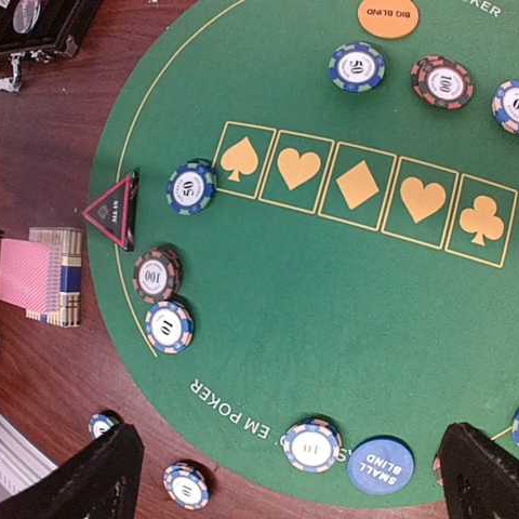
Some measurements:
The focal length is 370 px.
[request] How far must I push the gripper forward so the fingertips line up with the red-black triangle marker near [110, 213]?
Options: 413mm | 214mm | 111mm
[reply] 214mm
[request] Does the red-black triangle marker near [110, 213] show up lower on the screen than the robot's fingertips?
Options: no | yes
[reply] no
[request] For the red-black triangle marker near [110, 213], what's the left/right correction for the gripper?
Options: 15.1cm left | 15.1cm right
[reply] 15.1cm left
